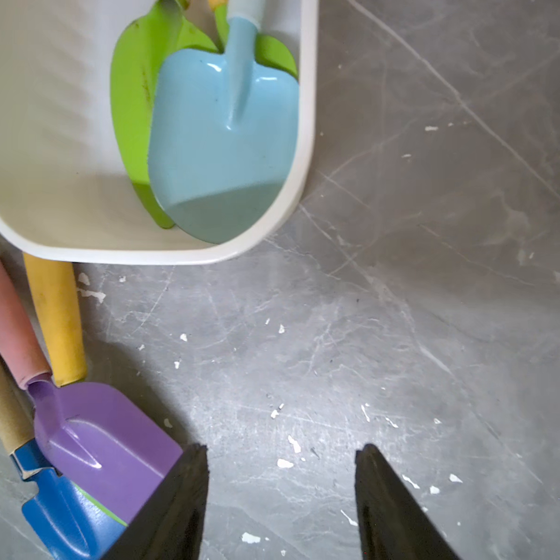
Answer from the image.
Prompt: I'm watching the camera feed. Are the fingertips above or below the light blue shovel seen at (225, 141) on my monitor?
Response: below

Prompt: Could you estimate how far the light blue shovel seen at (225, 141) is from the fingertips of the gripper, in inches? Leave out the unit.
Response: 5.7

